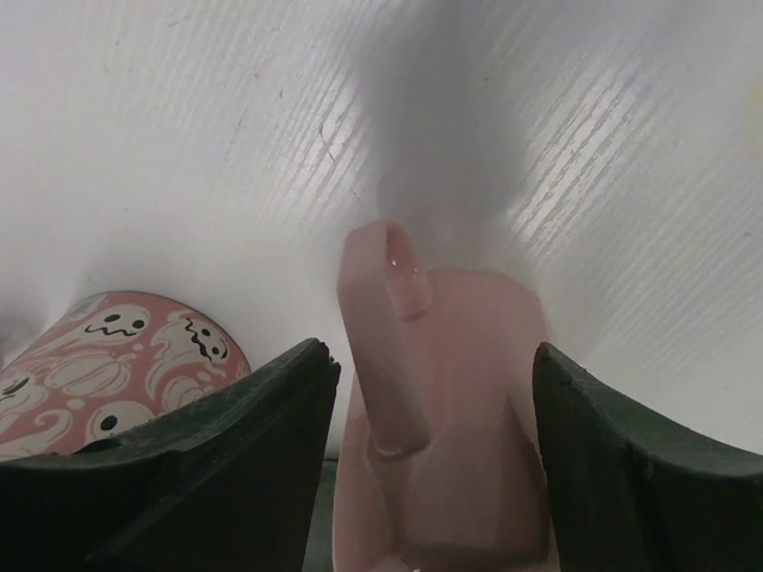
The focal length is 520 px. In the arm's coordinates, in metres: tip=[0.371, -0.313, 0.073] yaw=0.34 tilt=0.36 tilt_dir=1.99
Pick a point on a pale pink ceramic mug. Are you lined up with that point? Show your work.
Pale pink ceramic mug: at (458, 358)
Where the gripper would land: (430, 348)
Gap right in the picture ≈ 0.007 m
Gap up in the picture ≈ -0.006 m
Picture right, in the arm's axes = (cos(yaw), sin(yaw)) = (cos(0.34), sin(0.34)) = (0.943, 0.333)
Picture up, in the arm's axes = (-sin(yaw), cos(yaw)) = (-0.333, 0.943)
Move = gap right · picture right + gap up · picture up = 0.007 · (0.943, 0.333) + (-0.006) · (-0.333, 0.943) = (0.009, -0.003) m
Goal = tip + move = (0.371, -0.313) + (0.009, -0.003) = (0.380, -0.316) m
Distance to move = √(0.009² + (-0.003)²) = 0.009 m
Lined up (within 0.02 m)? 0.009 < 0.02, so yes
